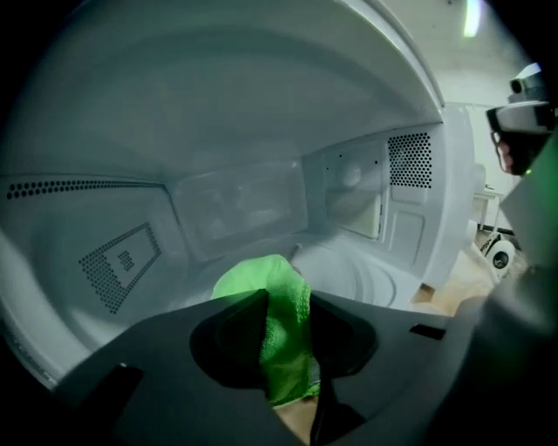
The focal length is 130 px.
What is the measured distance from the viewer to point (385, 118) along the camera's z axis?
11.2 centimetres

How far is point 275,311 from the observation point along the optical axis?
93mm
